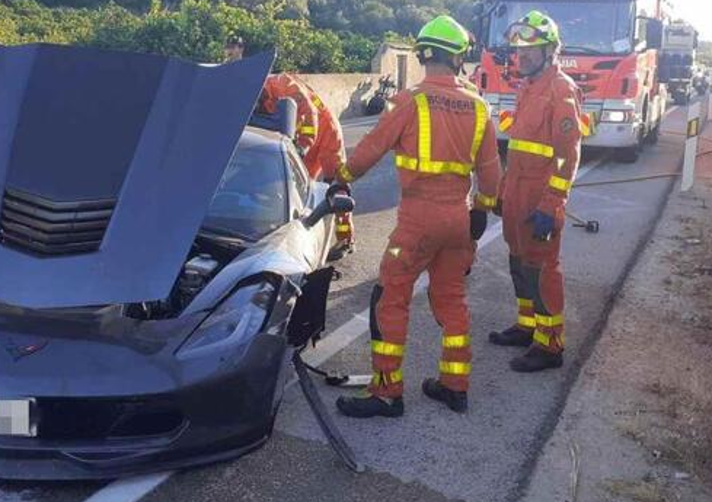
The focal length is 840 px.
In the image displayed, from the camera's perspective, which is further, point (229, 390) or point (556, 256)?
point (556, 256)

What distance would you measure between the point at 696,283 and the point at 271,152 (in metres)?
4.05

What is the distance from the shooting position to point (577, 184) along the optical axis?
39.6ft

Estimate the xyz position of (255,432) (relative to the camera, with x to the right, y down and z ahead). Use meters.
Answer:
(-0.43, 0.78, 3.59)

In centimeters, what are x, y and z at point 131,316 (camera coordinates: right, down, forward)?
(-101, 29, 376)

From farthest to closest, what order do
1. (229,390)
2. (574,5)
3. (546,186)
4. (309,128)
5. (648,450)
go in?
(574,5) → (309,128) → (546,186) → (648,450) → (229,390)

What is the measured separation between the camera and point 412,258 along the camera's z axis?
14.0 feet

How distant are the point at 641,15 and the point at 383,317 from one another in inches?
442

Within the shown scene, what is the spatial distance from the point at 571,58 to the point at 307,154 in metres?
7.62

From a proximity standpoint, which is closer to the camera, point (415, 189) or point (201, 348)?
point (201, 348)

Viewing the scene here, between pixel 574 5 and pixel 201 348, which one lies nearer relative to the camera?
pixel 201 348

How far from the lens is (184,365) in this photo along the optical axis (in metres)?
3.32

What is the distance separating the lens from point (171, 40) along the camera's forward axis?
67.2 ft

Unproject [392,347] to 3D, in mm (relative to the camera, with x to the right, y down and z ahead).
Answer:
(185, 490, 4275)

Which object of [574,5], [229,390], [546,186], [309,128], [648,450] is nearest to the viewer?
[229,390]

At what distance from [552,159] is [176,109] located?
2.32 metres

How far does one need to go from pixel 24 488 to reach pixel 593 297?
4.62 meters

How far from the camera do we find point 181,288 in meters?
4.03

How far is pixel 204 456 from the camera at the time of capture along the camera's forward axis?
3459 millimetres

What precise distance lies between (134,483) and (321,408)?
893 mm

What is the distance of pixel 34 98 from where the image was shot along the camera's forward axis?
3.94 metres

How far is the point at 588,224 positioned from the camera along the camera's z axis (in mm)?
8946

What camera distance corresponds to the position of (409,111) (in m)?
4.16
